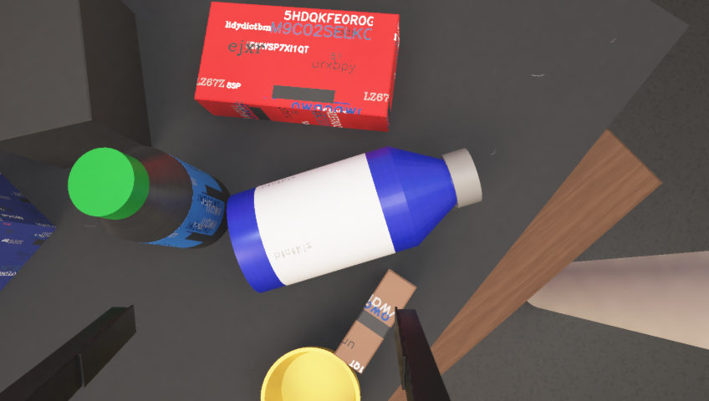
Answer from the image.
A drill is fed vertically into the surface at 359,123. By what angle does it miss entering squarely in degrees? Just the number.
90
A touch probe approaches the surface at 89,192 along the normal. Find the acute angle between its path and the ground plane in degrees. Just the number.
90
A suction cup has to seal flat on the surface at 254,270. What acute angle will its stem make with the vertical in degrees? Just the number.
39
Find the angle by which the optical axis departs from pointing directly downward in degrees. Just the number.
10
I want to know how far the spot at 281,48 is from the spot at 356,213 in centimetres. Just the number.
11.2
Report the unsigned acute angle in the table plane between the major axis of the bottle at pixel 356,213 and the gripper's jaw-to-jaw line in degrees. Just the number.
17
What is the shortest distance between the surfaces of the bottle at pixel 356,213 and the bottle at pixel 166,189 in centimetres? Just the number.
1.2
